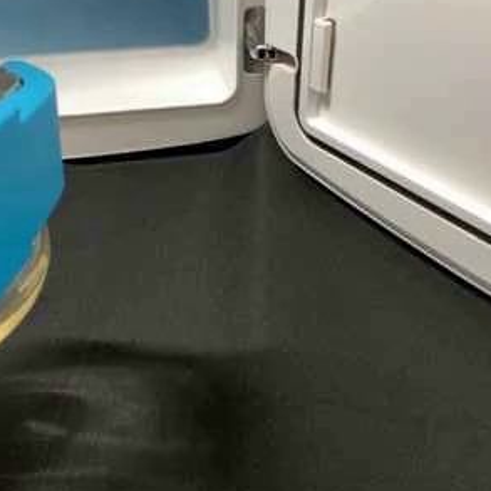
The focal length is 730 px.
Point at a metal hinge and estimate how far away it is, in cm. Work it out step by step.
Pixel: (260, 56)
Edge pixels: (257, 7), (270, 64)
Span in the image = √((270 − 257)² + (64 − 7)²) = 58 px
Real span ≈ 3.0 cm
Distance = focal length × real span / span in the image = 730 × 3.0 / 58 = 37.8 cm
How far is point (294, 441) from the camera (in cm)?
23.0
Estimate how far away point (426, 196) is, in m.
0.286
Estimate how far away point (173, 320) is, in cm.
28.0
